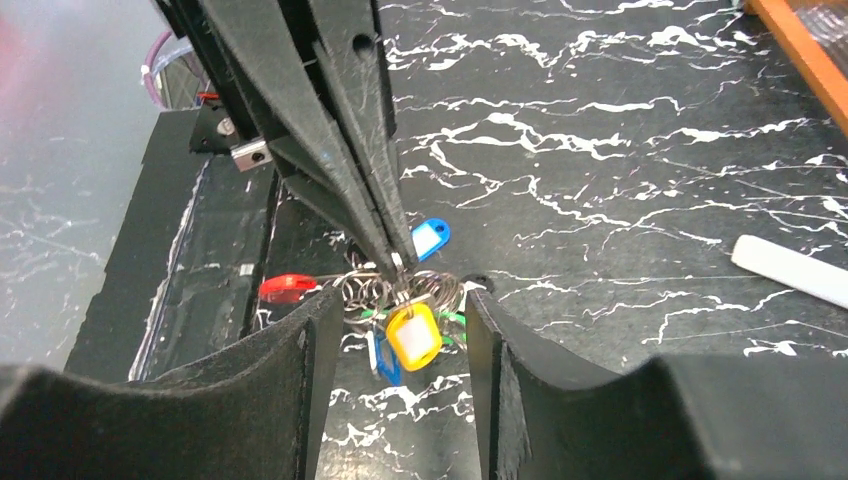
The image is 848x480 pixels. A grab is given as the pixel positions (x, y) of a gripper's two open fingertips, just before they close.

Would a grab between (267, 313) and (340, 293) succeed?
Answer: Yes

